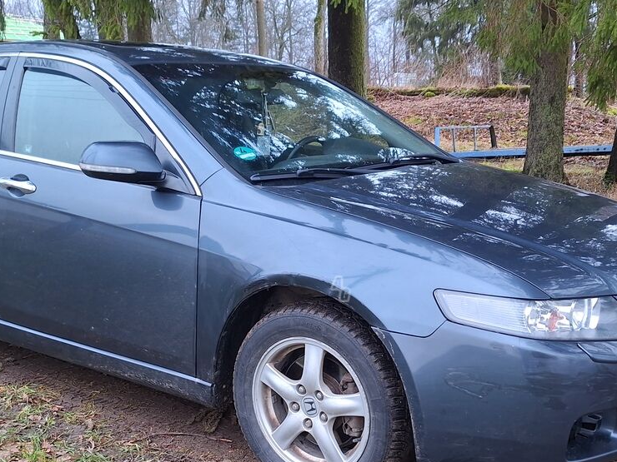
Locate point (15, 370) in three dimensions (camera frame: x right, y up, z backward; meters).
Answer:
(-1.61, -0.77, -4.46)

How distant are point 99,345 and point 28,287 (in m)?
0.49

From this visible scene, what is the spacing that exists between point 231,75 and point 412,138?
3.41ft

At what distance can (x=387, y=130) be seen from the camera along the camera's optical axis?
4.36 m

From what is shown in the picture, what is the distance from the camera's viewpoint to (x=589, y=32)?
749cm

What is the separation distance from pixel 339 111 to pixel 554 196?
1.20 metres

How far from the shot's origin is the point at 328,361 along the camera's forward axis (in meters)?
3.07

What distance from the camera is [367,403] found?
289 cm

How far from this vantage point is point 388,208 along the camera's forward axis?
314 centimetres

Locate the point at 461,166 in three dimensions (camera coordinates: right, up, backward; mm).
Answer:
(793, 333, -4178)

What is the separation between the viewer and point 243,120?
3.73 meters

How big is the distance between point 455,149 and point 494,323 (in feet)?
51.0

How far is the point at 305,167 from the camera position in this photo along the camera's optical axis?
3585mm

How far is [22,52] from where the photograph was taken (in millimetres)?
4147

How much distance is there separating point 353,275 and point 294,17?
49.3 m

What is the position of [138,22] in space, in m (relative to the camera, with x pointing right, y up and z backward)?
(-2.09, 2.57, -10.30)

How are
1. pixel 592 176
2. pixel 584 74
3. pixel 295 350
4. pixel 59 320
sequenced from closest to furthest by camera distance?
pixel 295 350 → pixel 59 320 → pixel 584 74 → pixel 592 176

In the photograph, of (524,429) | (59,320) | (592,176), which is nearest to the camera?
(524,429)

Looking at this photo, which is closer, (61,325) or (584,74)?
(61,325)

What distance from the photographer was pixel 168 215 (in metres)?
3.37

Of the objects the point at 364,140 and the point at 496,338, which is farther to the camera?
the point at 364,140

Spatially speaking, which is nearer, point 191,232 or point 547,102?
point 191,232

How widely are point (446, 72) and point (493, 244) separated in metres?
11.3
